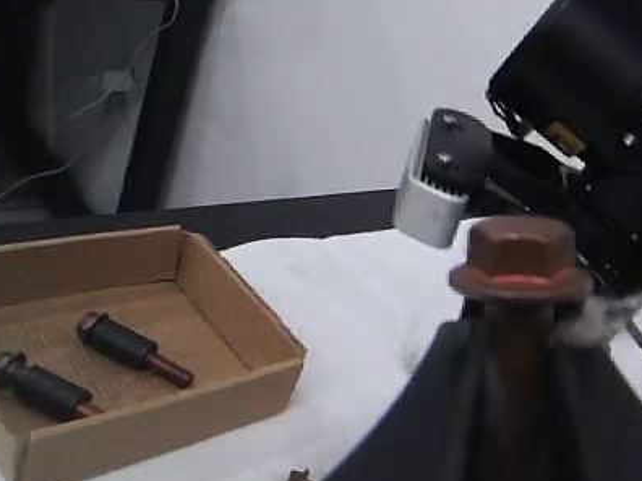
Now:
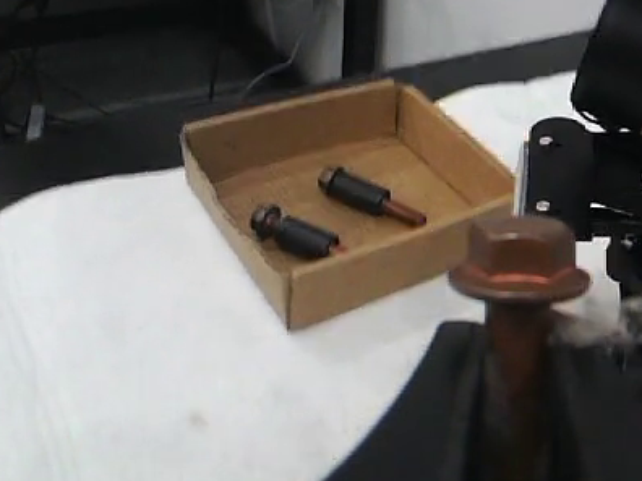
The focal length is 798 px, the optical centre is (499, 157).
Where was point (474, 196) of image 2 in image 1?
[250, 358]
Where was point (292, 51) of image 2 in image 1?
[68, 159]
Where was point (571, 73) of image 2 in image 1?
[367, 232]
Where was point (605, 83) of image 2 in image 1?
moved
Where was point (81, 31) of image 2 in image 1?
out of view
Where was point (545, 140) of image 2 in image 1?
moved
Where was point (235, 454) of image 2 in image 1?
out of view
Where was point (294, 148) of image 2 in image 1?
[56, 287]
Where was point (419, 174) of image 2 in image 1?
[193, 326]
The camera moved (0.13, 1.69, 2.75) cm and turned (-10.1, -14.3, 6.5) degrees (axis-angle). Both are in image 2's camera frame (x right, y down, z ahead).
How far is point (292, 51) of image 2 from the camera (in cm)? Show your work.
Same point in image 1: (68, 159)
Lens distortion: small
Corrected for the turn = (68, 159) rotated by (10.1, 14.3, -6.5) degrees = (291, 57)
Shift in y = 57 - 51 = 6 px, too small to triangulate
Depth ~ 192.1 cm
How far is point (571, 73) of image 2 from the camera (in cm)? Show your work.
Same point in image 1: (367, 232)
Lens distortion: small
Corrected for the turn = (367, 232) rotated by (10.1, 14.3, -6.5) degrees = (569, 94)
Shift in y = 94 - 73 = 21 px
Pixels from centre = 94 - 157 = -63 px
Depth = (focal length * move down - pixels from centre * move ahead) / shift = (798 * 1.69 - (-63) * 2.75) / 21 = (1348.62 - (-173.25)) / 21 = 1521.87 / 21 = 72.5 cm
